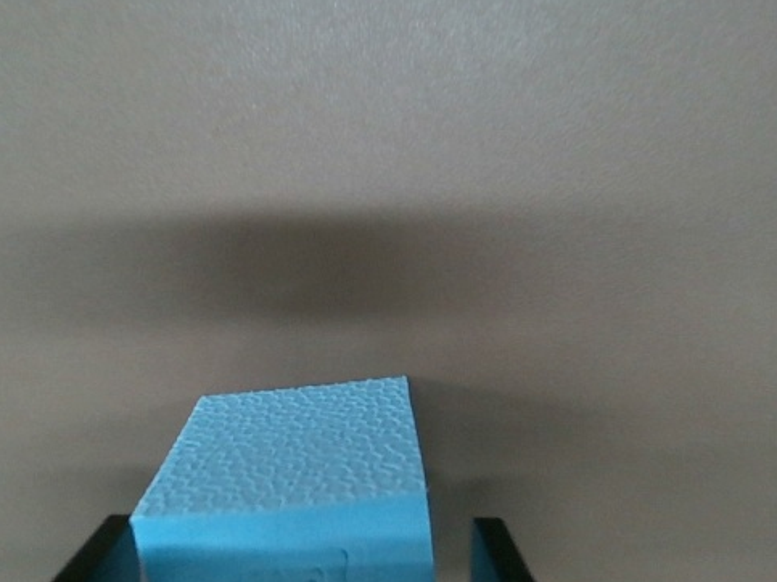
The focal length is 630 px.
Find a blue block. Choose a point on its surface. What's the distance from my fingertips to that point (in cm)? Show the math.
Where the fingertips would meet: at (306, 535), depth: about 16.4 cm
Blue block: at (282, 521), depth: about 12.5 cm
Forward = object depth - fingertip depth = 12.5 - 16.4 = -3.9 cm
Right of the fingertips: about -0.2 cm
Down from the fingertips: about -1.8 cm
Total distance = sqrt(forward^2 + right^2 + down^2) = sqrt((-3.9)^2 + (-0.2)^2 + (-1.8)^2) = 4.3 cm
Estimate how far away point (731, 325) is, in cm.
17.0
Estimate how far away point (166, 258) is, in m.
0.169
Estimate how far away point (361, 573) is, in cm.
12.7
